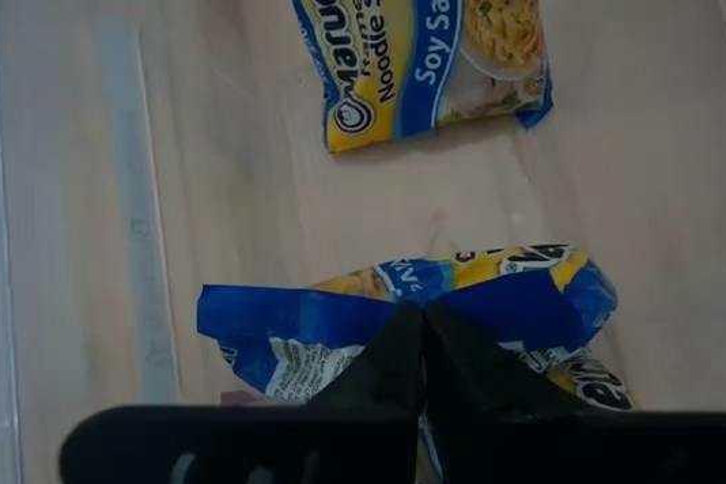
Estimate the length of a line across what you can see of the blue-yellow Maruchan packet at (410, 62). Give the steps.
True size: about 9.6 cm
Endpoints: (320, 75), (544, 45)
Size in the image = sqrt((544 - 320)^2 + (75 - 45)^2) = 226 px
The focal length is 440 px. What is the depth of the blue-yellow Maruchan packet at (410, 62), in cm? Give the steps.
Depth = focal length * true size / size in the image = 440 * 9.6 / 226 = 18.7 cm
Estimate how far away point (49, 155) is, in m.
0.245
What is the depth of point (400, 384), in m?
0.065
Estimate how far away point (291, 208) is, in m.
0.226
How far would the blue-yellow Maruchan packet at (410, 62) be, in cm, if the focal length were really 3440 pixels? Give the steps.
Depth = focal length * true size / size in the image = 3440 * 9.6 / 226 = 146.1 cm
